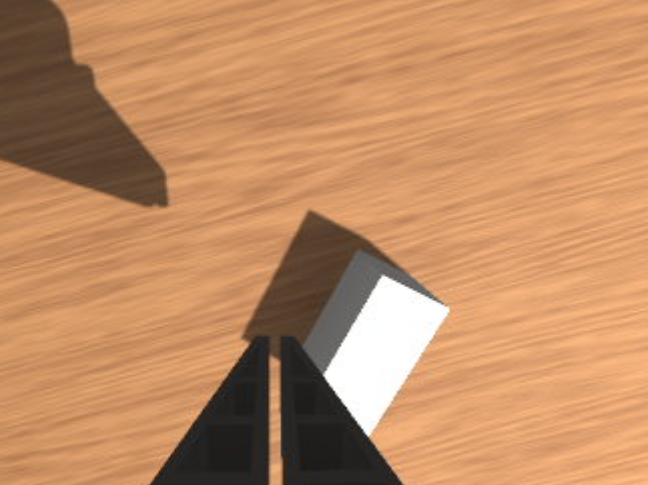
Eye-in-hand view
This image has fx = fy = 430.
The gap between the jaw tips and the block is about 7.0 cm.
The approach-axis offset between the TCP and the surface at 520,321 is 10.3 cm.
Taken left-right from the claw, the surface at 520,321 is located 14.2 cm to the right.
